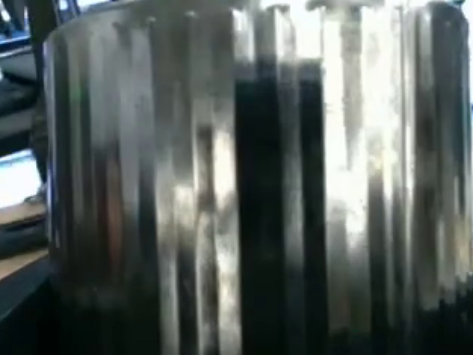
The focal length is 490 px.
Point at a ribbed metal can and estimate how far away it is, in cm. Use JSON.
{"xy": [260, 212], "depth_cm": 6.3}
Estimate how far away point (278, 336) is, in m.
0.064
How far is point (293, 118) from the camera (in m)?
0.063
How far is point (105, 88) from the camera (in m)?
0.068
